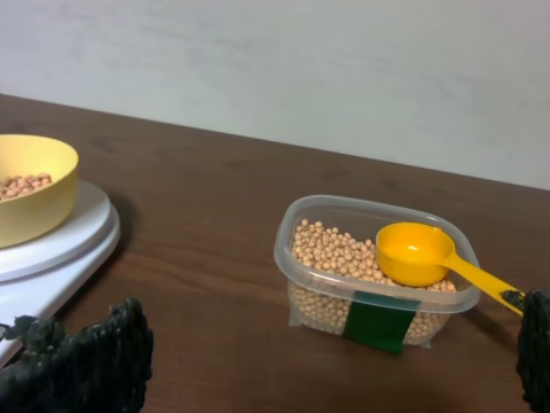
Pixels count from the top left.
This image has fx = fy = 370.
from the fingertips, is the pale-yellow bowl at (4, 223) under 39 cm away
Reply YES or NO. YES
Does the bright yellow scoop appear on the left or right relative to the tool tip? right
How far should you strafe to line up with the white scale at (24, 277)? left 22.5 cm
